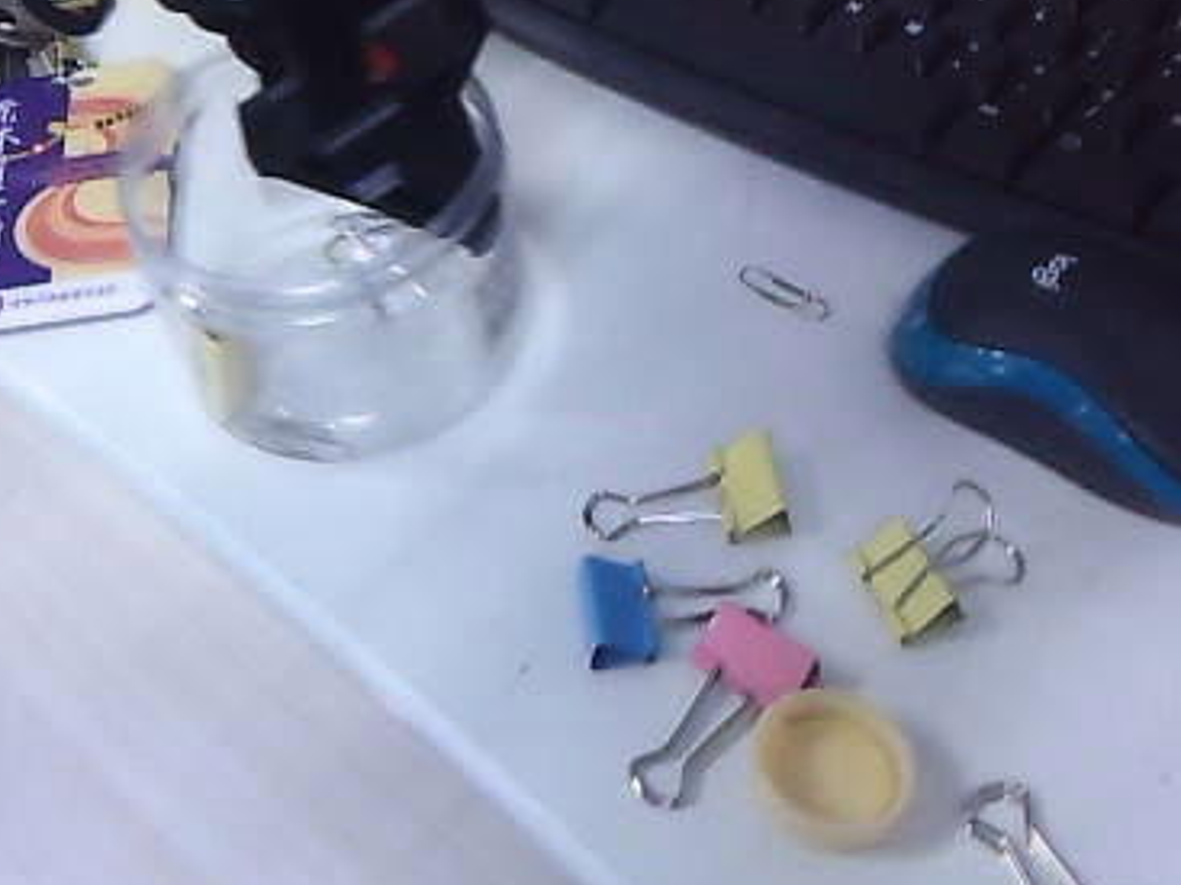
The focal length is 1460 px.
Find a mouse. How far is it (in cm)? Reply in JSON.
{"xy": [1137, 378], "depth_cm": 32.9}
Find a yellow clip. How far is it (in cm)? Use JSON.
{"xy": [751, 490], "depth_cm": 35.7}
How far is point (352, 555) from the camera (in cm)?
37.4
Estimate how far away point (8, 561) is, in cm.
46.2
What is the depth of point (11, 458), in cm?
48.6
